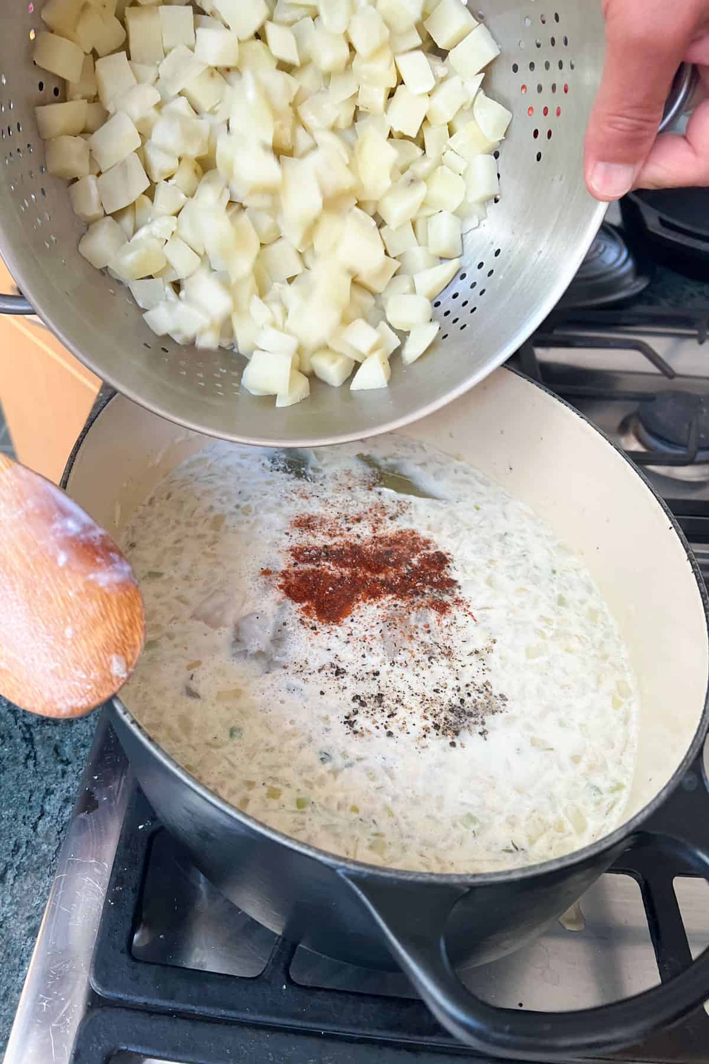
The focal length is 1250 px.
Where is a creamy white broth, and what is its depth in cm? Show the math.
Position in the image: (381, 678)
Edges: (131, 525), (628, 788)
Size in the image = √((628 − 131)² + (788 − 525)²) = 562 px
Actual size ≈ 22.0 cm
Distance = focal length × actual size / size in the image = 1250 × 22.0 / 562 = 48.9 cm
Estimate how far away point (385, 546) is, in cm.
53.1
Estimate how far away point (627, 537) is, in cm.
50.0
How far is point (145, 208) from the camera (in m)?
0.469
